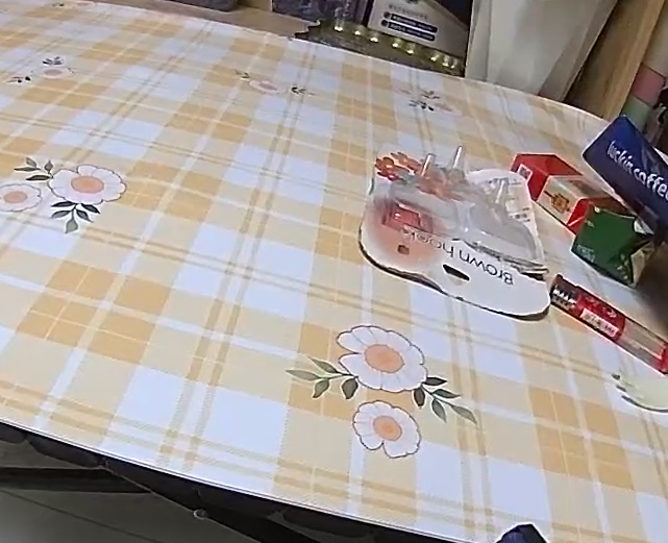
Q1. How far does point x=272, y=500 lie from the point of view of this shot?
A1. 194 mm

Q2. What depth would a depth sensor at the camera report for the red tube at x=611, y=324?
A2. 335 mm

Q3. Figure out whether the white vase at x=538, y=21 or the white snack pouch at x=454, y=241 is nearer the camera.
A3. the white snack pouch

Q4. Taking depth into account, what's the distance between the white vase at x=538, y=21 and point x=414, y=222?
A4. 451 mm

Q5. Kindly provide the distance between point x=237, y=280 and the red tube at x=611, y=324.
A5. 207 mm

